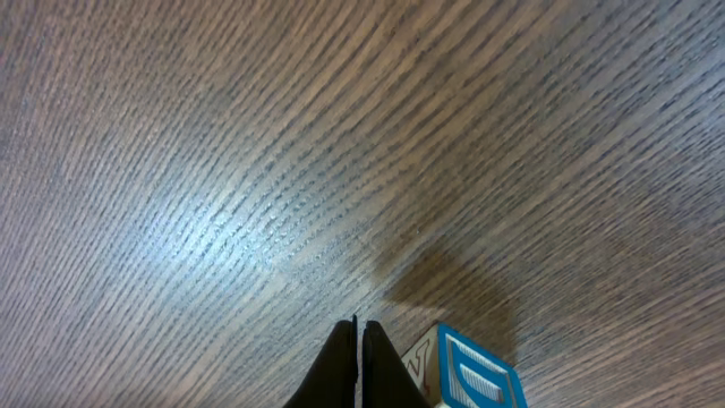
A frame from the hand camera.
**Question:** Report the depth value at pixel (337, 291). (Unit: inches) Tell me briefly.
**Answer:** Pixel (337, 291) lies at roughly 4.4in from the camera.

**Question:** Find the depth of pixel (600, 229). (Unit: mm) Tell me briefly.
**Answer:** In camera coordinates, pixel (600, 229) has a depth of 92mm.

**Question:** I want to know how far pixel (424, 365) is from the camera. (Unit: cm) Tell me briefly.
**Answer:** In camera coordinates, pixel (424, 365) has a depth of 9.8cm.

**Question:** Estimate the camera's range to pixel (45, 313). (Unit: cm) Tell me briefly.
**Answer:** Pixel (45, 313) appears at a camera distance of 14.0cm.

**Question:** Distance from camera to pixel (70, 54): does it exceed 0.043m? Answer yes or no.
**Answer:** yes

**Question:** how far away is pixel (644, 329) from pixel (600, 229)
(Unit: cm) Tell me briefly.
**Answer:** The estimated distance from pixel (644, 329) to pixel (600, 229) is 3.3cm.

